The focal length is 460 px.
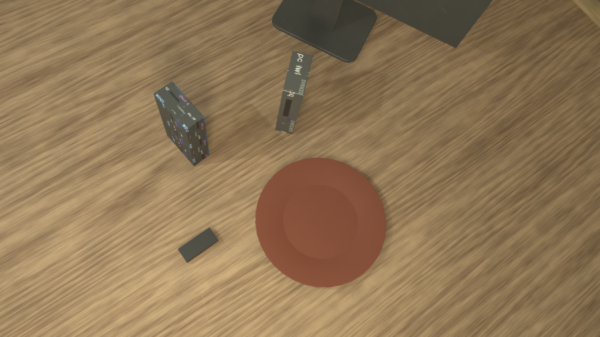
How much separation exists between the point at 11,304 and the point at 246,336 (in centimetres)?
41.2

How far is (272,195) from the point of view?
92.0cm

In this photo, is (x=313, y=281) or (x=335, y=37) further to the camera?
(x=335, y=37)

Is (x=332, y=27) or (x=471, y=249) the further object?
(x=332, y=27)

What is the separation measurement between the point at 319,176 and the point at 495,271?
0.408 meters

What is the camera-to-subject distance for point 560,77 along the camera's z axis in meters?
1.138

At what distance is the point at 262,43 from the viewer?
1.055 meters

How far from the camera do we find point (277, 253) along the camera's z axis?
0.882 meters

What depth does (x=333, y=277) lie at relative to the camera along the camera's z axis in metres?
0.880

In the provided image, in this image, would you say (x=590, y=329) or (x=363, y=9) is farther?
(x=363, y=9)

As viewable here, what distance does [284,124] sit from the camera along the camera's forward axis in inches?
37.39

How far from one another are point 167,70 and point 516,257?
2.758 ft

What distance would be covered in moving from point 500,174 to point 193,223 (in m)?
0.670

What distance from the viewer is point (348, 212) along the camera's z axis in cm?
93.8

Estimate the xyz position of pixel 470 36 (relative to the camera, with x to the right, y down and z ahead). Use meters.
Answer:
(0.424, -0.329, 1.144)

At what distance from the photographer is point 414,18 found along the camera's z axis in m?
0.968

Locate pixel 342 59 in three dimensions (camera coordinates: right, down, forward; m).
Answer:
(0.098, -0.251, 1.061)
